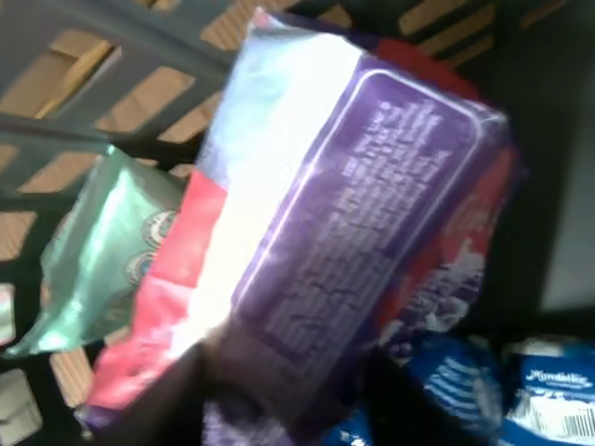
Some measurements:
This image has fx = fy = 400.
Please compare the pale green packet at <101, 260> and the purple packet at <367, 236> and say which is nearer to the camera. purple packet
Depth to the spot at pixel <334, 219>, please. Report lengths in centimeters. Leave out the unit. 6.9
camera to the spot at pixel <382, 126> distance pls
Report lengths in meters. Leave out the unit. 0.065
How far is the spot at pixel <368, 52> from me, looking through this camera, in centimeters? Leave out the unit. 6.4
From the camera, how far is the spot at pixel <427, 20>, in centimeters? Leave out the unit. 11.7
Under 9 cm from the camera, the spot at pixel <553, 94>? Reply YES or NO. NO
